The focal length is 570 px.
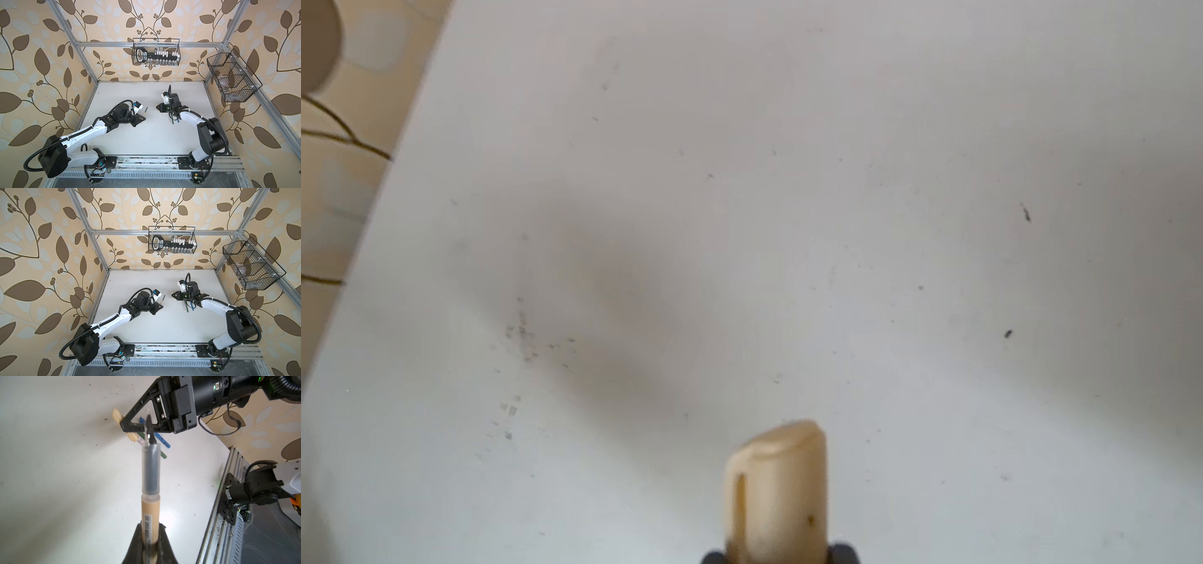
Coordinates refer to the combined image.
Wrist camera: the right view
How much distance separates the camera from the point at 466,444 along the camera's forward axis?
38.0cm

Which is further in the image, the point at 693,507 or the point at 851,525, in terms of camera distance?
the point at 693,507

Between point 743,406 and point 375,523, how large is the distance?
0.342 m

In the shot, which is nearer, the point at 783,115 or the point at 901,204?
the point at 901,204

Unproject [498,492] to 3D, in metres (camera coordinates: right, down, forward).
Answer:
(-0.148, 0.116, 0.346)

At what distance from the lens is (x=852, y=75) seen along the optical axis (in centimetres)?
25.3

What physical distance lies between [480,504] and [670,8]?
0.305 metres

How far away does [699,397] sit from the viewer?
267 mm

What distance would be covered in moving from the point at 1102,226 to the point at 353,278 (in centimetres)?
62.7

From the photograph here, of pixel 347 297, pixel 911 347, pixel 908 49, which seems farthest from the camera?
pixel 347 297

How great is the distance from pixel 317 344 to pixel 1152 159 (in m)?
0.769

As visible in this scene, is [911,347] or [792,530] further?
[911,347]

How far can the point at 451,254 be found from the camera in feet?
1.483

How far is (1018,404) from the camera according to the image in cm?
18.4

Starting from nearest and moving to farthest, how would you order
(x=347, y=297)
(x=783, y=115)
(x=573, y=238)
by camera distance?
1. (x=783, y=115)
2. (x=573, y=238)
3. (x=347, y=297)

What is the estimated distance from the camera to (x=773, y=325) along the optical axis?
0.820 ft

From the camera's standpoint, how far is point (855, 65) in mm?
252

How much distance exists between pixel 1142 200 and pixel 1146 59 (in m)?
0.046

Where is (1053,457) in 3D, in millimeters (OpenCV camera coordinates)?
(94, 51, 175)

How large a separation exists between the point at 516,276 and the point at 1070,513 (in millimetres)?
341

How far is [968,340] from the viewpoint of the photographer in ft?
0.649

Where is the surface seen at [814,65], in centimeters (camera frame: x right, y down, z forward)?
(3.1, -9.8, 26.7)

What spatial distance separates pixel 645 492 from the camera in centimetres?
27.5
